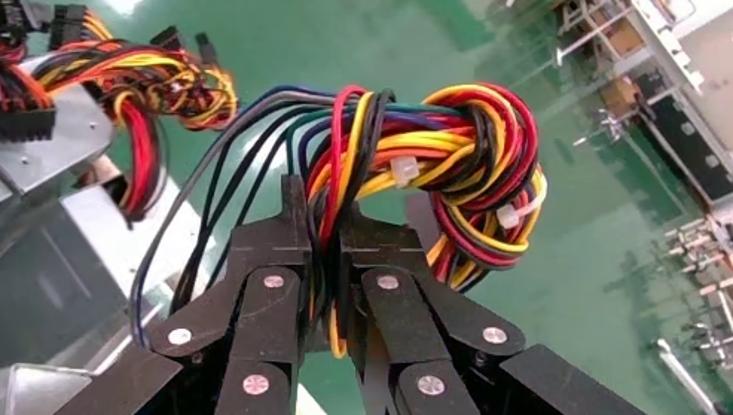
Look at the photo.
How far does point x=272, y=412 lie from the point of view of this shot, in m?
0.083 meters from the camera.
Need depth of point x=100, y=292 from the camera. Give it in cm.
Around 32.8 centimeters.
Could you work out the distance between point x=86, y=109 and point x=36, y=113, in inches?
~2.4 inches
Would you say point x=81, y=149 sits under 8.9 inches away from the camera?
No
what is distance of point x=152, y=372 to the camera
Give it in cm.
I'd estimate 9.0 centimeters.
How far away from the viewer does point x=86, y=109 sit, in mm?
Estimated at 331 millimeters.
